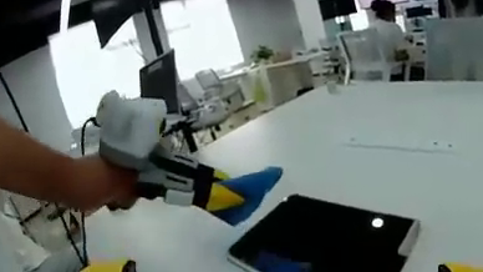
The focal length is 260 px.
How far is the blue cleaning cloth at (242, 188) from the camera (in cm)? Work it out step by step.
True size ≈ 4.8 cm
Edge pixels: (230, 178), (261, 202)
Apparent size = √((261 - 230)² + (202 - 178)²) = 39 px
Depth = focal length × true size / apparent size = 260 × 4.8 / 39 = 32.0 cm
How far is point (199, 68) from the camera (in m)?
4.794
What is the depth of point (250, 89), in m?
4.329
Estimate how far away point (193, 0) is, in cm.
456.6
